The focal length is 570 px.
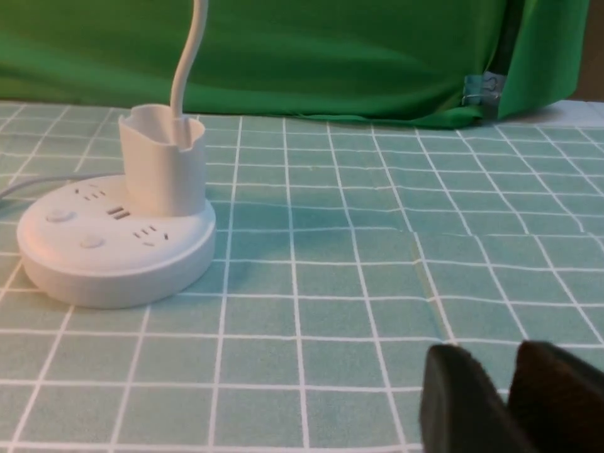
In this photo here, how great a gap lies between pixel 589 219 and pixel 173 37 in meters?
0.437

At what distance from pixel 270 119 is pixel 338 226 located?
0.716ft

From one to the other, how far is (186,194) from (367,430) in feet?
0.626

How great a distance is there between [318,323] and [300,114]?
1.085ft

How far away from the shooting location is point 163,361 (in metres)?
0.322

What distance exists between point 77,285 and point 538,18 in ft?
1.744

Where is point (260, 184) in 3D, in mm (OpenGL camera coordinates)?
(-37, 37, -503)

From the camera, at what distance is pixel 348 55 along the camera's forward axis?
613 mm

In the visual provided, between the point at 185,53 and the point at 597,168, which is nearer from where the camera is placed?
the point at 185,53

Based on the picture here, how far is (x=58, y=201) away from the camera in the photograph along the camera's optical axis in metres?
0.396

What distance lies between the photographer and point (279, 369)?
32.5 centimetres

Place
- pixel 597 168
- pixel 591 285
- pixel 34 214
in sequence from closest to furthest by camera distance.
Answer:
pixel 34 214 < pixel 591 285 < pixel 597 168

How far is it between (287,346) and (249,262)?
0.278 feet

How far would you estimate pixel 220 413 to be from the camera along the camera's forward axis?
29.7 centimetres

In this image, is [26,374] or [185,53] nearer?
[26,374]

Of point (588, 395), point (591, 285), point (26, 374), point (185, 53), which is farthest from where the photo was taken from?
point (591, 285)

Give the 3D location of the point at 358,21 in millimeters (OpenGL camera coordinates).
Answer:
(59, 213, -600)

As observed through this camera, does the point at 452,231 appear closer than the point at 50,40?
Yes

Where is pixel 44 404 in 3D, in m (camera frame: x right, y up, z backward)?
(-0.135, -0.093, -0.292)

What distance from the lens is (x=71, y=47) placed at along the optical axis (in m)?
0.604

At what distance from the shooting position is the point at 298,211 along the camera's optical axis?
1.540ft

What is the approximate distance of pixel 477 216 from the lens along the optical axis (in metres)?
0.482

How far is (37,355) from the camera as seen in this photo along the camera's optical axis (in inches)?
12.53
